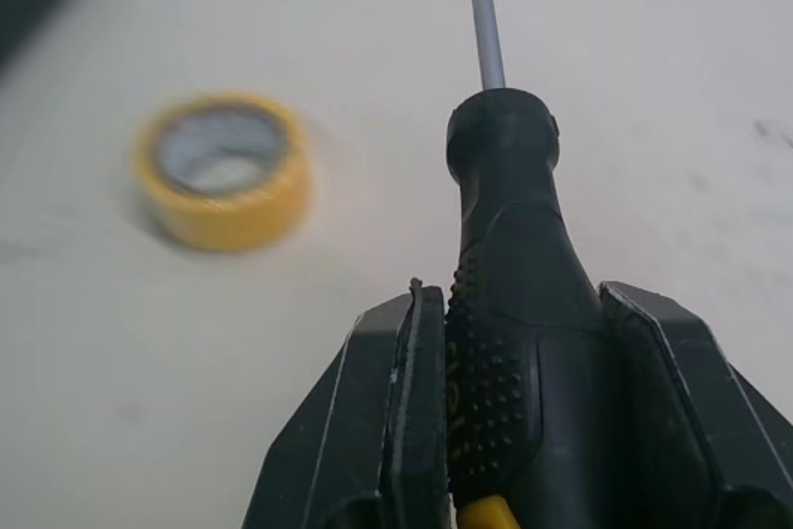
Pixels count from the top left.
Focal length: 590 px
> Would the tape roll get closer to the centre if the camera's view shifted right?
No
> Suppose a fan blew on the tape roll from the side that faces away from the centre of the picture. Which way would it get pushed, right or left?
Right
